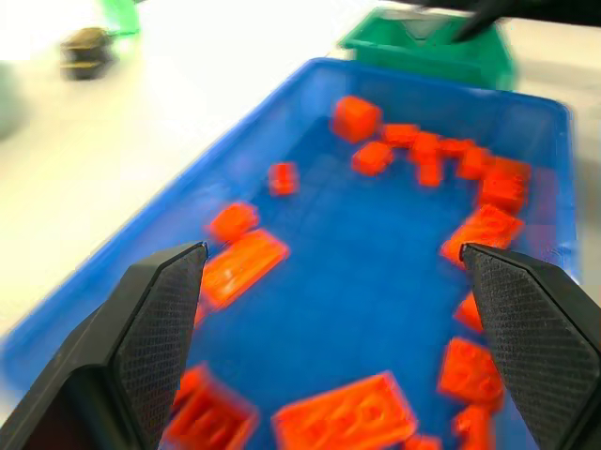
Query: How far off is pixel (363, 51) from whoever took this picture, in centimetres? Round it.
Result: Looks like 35 cm.
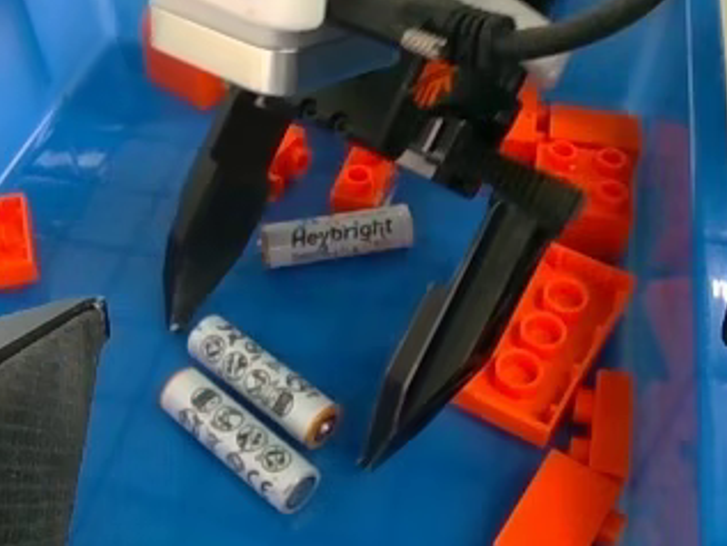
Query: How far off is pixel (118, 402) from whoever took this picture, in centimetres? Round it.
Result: Looks like 24 cm.
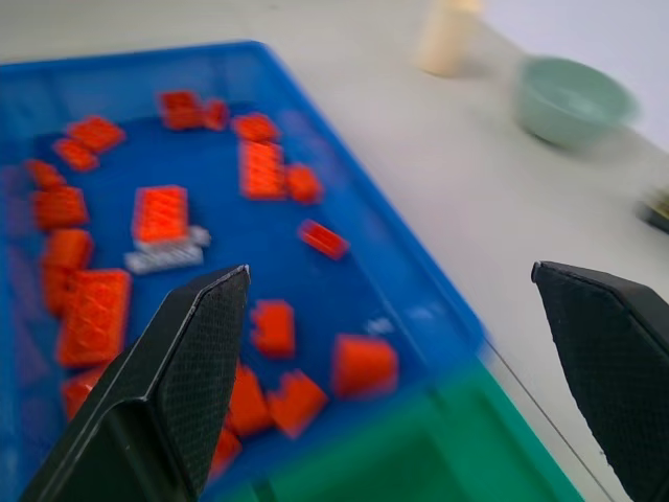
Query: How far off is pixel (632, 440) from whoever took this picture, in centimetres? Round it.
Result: Looks like 7 cm.
